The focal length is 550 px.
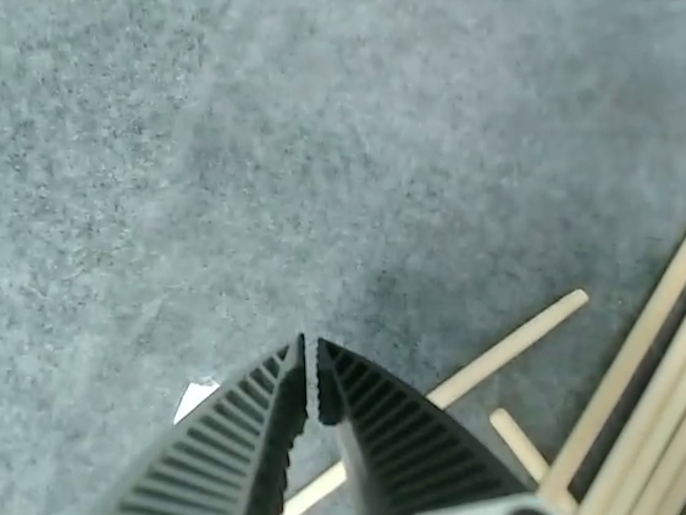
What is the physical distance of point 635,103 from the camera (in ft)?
0.524

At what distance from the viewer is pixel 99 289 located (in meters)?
0.165

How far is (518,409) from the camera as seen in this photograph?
0.157 metres

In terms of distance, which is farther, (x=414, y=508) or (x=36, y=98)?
(x=36, y=98)

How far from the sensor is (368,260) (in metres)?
0.161

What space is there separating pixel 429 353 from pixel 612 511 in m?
0.063

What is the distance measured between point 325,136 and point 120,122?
6.2 centimetres

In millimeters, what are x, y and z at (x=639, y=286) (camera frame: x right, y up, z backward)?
(85, -8, -157)

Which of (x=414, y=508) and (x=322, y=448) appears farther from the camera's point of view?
(x=322, y=448)

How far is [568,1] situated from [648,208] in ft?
0.212

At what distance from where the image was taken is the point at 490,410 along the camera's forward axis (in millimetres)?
157

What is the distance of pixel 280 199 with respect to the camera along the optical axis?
0.164m

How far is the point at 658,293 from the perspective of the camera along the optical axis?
0.156 metres

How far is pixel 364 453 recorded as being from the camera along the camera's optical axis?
0.301ft

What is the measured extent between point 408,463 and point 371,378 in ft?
0.085

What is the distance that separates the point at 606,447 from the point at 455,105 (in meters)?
0.106

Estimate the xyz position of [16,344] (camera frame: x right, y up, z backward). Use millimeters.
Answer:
(-97, -26, -165)

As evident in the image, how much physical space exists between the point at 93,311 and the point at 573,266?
141 millimetres

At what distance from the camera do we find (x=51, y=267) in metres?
0.166

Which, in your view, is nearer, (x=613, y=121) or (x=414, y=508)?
(x=414, y=508)

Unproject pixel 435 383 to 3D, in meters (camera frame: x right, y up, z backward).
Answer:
(0.027, -0.037, -0.159)
